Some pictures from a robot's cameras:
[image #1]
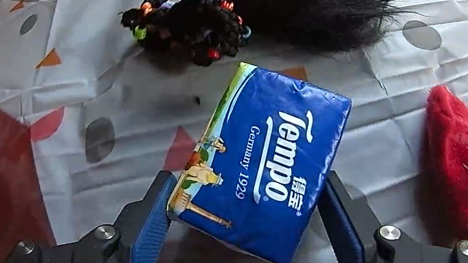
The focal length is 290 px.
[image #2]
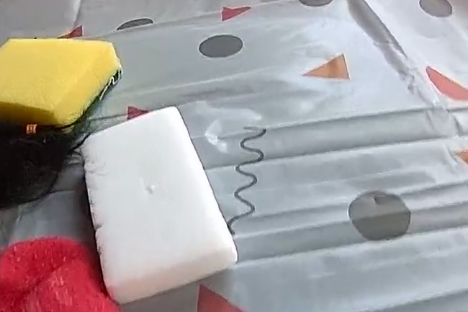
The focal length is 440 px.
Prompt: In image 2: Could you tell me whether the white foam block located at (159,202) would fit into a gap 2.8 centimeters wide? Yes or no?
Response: no

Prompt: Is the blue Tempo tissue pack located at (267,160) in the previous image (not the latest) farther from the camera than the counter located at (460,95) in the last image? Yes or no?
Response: no

